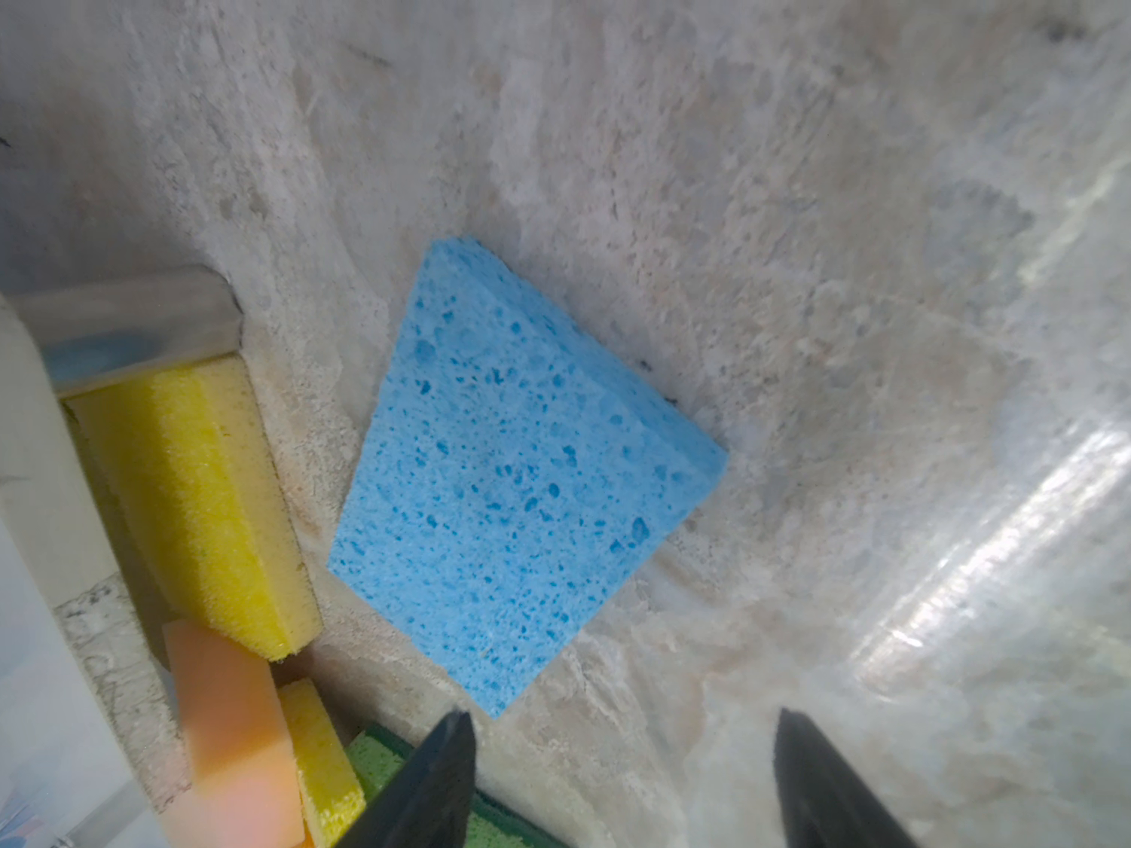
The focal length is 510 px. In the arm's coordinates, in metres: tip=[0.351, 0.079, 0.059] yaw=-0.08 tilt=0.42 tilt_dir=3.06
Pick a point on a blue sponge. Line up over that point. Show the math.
Blue sponge: at (518, 477)
Where the gripper would land: (692, 579)
Offset right in the image ≈ -0.041 m
Offset up in the image ≈ 0.027 m
Image right, in the arm's axes = (cos(yaw), sin(yaw)) = (cos(-0.08), sin(-0.08)) = (0.997, -0.080)
Image up, in the arm's axes = (-sin(yaw), cos(yaw)) = (0.080, 0.997)
Move = offset right * image right + offset up * image up = -0.041 * (0.997, -0.080) + 0.027 * (0.080, 0.997) = (-0.039, 0.030) m
New position = tip + move = (0.351, 0.079) + (-0.039, 0.030) = (0.312, 0.109) m
Distance to move = sqrt((-0.039)^2 + 0.030^2) = 0.049 m
Lined up to begin with (within 0.02 m)? 0.049 >= 0.02, so no
